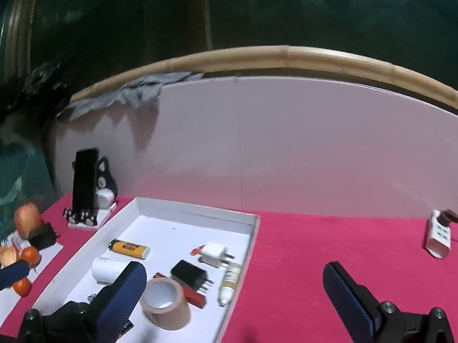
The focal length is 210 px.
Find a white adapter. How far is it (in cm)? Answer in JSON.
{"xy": [214, 254], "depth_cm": 27.9}
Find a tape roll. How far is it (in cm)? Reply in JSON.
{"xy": [165, 306], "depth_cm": 19.6}
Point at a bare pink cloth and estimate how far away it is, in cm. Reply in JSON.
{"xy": [283, 310], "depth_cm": 22.5}
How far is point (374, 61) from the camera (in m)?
0.25
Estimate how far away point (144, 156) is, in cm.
39.7
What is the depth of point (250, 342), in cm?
19.3
